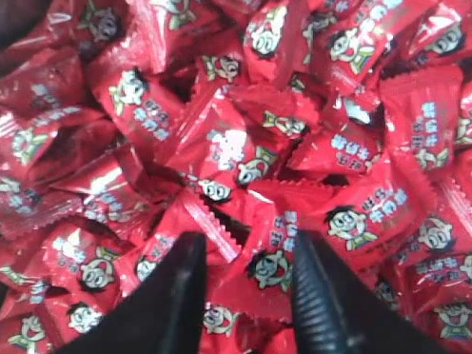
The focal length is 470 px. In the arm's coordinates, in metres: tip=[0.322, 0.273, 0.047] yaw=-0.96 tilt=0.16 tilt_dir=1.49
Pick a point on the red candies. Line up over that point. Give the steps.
Red candies: pixel (235, 149)
Where the gripper would land: (259, 222)
Offset right in the picture ≈ -0.009 m
Offset up in the picture ≈ 0.021 m
Picture right, in the arm's axes = (cos(yaw), sin(yaw)) = (cos(-0.96), sin(-0.96)) = (0.574, -0.819)
Picture up, in the arm's axes = (-sin(yaw), cos(yaw)) = (0.819, 0.574)
Move = offset right × picture right + offset up × picture up = -0.009 × (0.574, -0.819) + 0.021 × (0.819, 0.574) = (0.012, 0.019) m
Target = tip + move = (0.322, 0.273) + (0.012, 0.019) = (0.334, 0.292) m
Length of the move = √(0.012² + 0.019²) = 0.022 m
Lined up before moving (within 0.02 m)? 0.022 ≥ 0.02, so no
